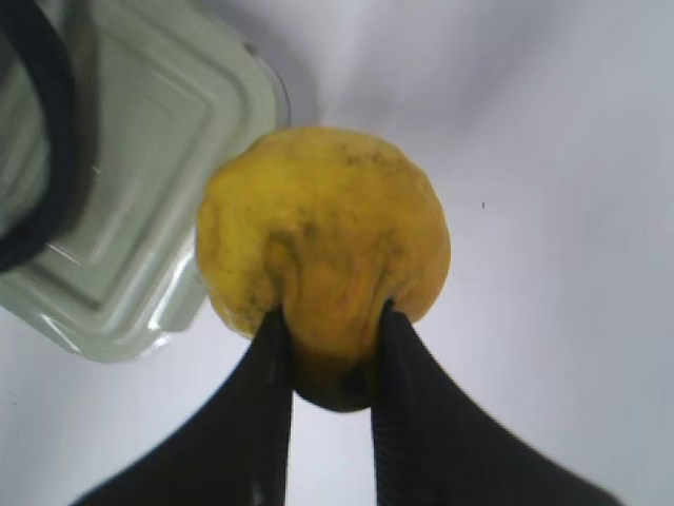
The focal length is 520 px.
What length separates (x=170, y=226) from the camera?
193 mm

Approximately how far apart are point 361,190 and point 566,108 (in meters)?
0.155

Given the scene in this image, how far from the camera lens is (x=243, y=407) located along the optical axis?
7.9 cm

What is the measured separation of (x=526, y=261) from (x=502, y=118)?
0.220 feet

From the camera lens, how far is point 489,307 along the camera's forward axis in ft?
0.813

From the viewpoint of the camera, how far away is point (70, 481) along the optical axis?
0.920 ft

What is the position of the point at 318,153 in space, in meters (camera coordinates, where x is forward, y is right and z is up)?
(0.123, -0.005, 0.019)

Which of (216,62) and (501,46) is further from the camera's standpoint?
(501,46)

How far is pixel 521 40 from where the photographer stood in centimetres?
22.7

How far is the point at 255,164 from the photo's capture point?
0.124m

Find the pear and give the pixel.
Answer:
(321, 242)

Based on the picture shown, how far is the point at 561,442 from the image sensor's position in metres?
0.254

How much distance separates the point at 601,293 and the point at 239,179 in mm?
192

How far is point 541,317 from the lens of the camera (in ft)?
0.808

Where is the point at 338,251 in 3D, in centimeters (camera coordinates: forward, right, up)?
(11.0, 0.0, -0.4)

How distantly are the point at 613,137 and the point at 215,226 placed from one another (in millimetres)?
189

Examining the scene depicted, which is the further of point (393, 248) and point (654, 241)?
point (654, 241)

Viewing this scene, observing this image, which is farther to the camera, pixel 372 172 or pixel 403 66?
pixel 403 66
